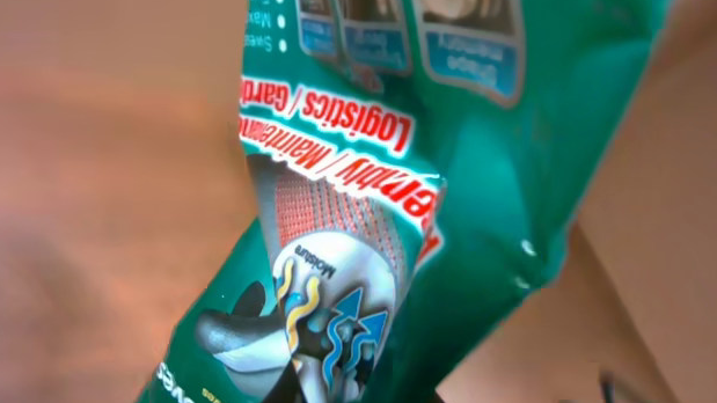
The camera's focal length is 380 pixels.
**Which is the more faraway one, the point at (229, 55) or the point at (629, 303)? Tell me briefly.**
That's the point at (629, 303).

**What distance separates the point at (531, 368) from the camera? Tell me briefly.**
Estimated at 25.4 inches.

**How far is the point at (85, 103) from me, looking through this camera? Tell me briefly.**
20.8 inches.

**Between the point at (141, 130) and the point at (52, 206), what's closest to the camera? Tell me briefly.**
I'd say the point at (52, 206).

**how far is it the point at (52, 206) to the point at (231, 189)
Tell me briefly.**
Estimated: 8.4 inches.

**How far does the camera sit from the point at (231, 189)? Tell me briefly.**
22.2 inches, roughly.

